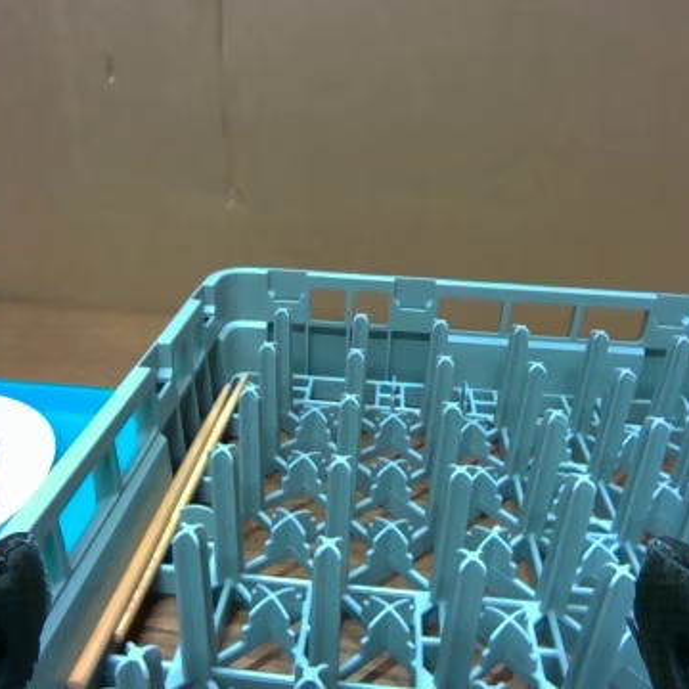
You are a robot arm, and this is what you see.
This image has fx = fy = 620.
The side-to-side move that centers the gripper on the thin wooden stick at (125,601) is 9.6 cm to the left.
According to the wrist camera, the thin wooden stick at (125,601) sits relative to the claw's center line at 15.0 cm down.
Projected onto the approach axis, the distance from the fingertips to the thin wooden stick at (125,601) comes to 13.1 cm.
